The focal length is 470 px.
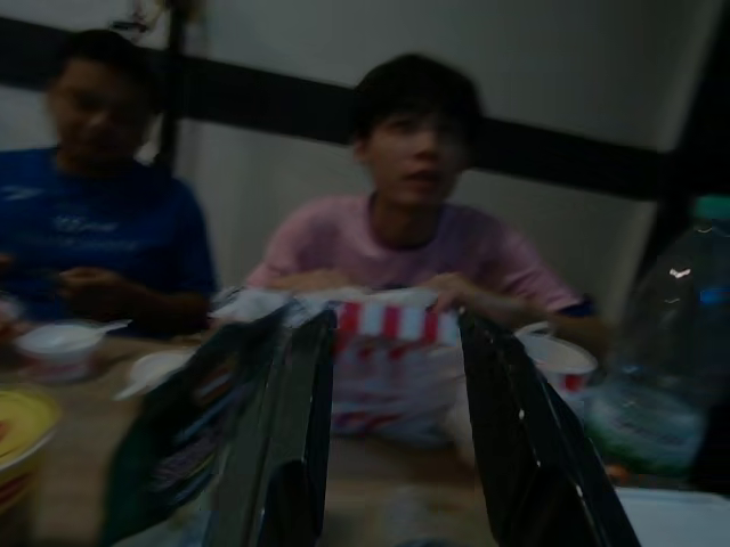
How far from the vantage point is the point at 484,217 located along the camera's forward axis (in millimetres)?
894

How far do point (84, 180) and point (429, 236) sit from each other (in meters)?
0.648

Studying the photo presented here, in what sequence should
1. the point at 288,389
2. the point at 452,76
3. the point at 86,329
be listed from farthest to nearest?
the point at 452,76
the point at 86,329
the point at 288,389

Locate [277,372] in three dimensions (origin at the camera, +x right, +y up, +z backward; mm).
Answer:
(-15, -17, -78)

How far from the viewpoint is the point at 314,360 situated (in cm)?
8.3

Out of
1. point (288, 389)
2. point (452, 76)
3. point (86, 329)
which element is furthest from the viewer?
point (452, 76)

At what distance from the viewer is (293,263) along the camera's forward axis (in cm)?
85.0

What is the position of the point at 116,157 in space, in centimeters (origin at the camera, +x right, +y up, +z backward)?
(-46.4, 21.1, -84.7)

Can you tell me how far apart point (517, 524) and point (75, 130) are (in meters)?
0.958

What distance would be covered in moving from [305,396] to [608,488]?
47 millimetres

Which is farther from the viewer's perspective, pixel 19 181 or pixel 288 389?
pixel 19 181

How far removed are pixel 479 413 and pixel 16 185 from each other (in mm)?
1019

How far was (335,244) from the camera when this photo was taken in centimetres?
85.8

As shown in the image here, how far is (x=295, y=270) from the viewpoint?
2.775 ft

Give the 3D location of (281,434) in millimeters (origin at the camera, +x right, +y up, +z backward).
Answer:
(-13, -24, -69)

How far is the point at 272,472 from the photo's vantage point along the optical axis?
0.212 feet

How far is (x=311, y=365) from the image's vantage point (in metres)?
0.081

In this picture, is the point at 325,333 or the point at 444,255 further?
the point at 444,255

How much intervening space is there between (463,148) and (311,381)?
2.402 feet

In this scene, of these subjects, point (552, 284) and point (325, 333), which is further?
point (552, 284)

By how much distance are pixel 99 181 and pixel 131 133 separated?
11.3 centimetres

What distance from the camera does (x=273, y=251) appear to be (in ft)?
2.862

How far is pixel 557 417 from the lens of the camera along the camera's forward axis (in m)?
0.075
